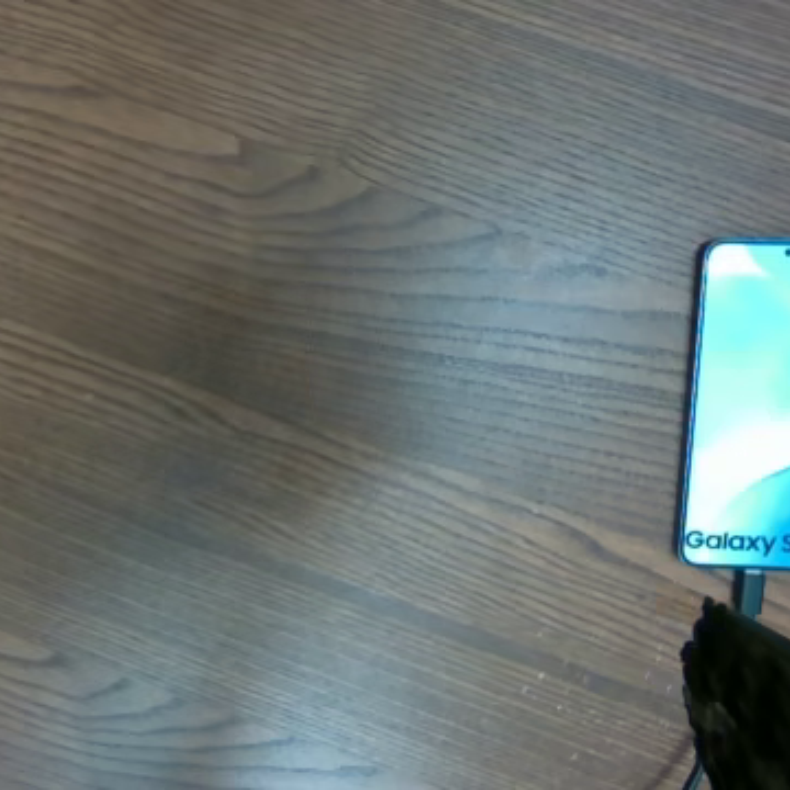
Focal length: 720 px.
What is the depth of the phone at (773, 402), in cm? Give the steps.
True size ≈ 15.6 cm
Opposite edges: (759, 566), (788, 240)
Apparent size = √((788 - 759)² + (566 - 240)²) = 327 px
Distance from the camera = focal length × true size / apparent size = 720 × 15.6 / 327 = 34.3 cm
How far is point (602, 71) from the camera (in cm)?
33.1
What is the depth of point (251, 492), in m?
0.364
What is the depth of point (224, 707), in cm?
37.9
